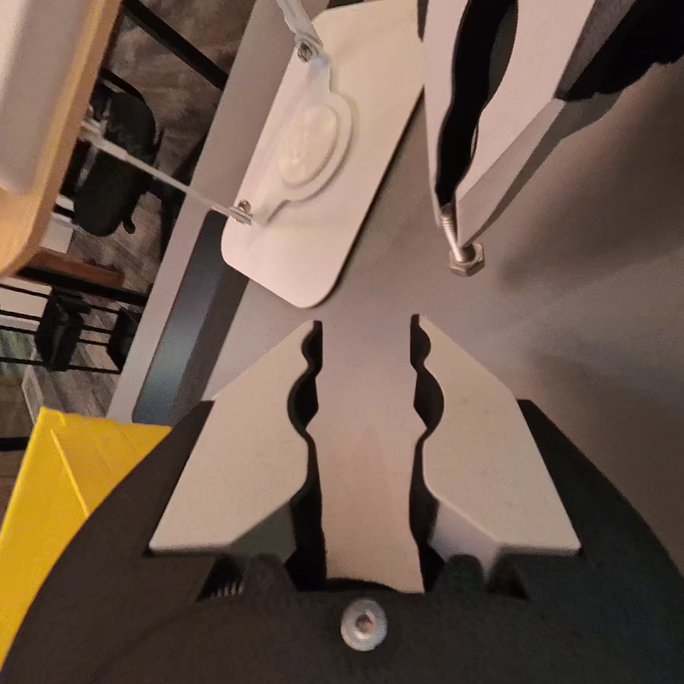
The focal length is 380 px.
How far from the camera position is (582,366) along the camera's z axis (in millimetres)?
161

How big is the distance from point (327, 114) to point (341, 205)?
0.075m

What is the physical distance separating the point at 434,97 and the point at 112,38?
466.9 cm

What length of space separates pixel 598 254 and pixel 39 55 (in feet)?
0.806

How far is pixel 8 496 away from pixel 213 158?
3.251 meters

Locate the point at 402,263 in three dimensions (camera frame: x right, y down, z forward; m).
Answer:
(0.039, -0.049, 0.238)

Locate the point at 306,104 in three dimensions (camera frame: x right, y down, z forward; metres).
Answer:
(-0.027, -0.191, 0.321)

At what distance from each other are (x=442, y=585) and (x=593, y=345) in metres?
0.147

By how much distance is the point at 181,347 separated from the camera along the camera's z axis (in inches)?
15.93

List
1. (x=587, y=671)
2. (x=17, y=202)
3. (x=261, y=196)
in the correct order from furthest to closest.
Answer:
(x=261, y=196), (x=17, y=202), (x=587, y=671)

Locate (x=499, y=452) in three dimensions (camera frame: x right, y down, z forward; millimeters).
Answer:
(33, 23, 76)

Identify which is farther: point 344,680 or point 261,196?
point 261,196

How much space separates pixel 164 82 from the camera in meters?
2.616

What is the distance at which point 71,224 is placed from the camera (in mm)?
3328

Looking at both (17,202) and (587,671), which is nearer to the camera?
(587,671)

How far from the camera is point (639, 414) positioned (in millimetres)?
144

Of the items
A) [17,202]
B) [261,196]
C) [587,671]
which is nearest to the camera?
[587,671]

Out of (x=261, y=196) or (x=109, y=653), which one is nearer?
(x=109, y=653)

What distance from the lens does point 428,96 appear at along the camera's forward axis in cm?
14.0

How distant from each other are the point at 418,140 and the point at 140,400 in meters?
0.392

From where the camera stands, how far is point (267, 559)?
0.192 ft

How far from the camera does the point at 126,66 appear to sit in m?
3.225

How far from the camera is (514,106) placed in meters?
0.111
